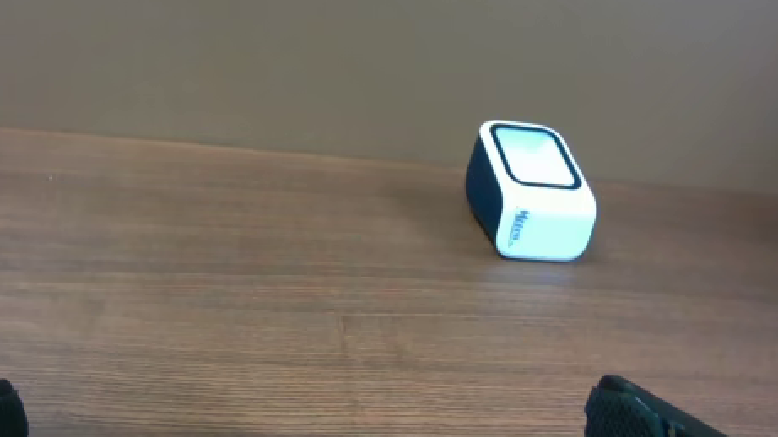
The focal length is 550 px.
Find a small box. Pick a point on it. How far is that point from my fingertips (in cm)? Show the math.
Where the fingertips would meet: at (304, 408), depth ≈ 9.5 cm
Small box: at (527, 188), depth ≈ 46.6 cm
Ahead = object depth - fingertip depth = 46.6 - 9.5 = 37.1 cm
Right of the fingertips ≈ 18.6 cm
Down from the fingertips ≈ -5.7 cm
Straight-line distance = sqrt(ahead^2 + right^2 + down^2) = sqrt(37.1^2 + 18.6^2 + (-5.7)^2) = 41.9 cm
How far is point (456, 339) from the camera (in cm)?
38.1
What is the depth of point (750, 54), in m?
0.60
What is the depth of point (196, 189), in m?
0.52
